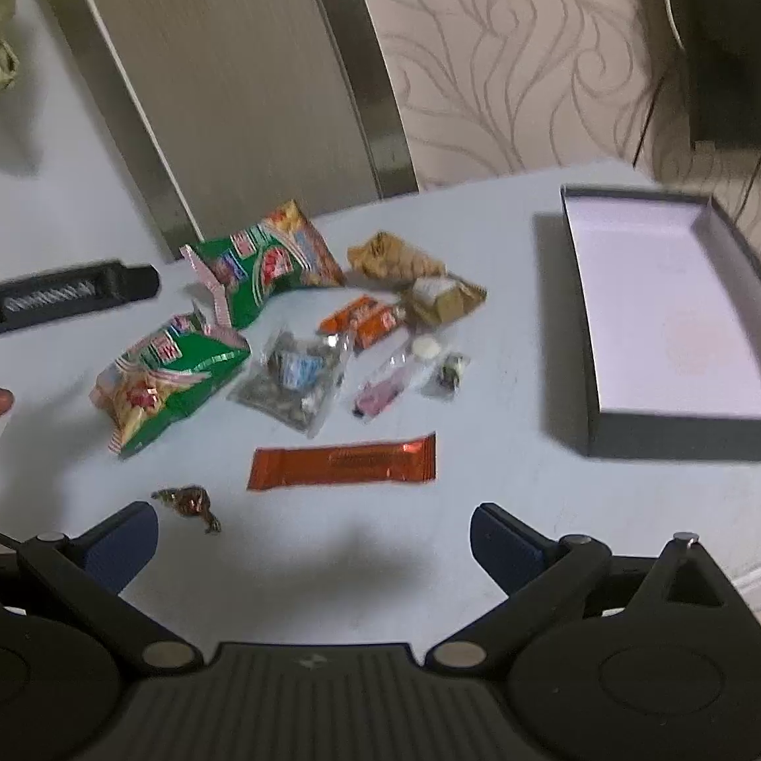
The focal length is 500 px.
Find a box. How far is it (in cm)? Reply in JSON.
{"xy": [699, 364], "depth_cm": 27.7}
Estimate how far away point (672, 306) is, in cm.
32.3
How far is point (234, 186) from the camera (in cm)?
66.7
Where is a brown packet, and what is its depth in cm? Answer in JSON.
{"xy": [402, 459], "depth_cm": 30.1}
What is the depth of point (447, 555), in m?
0.257
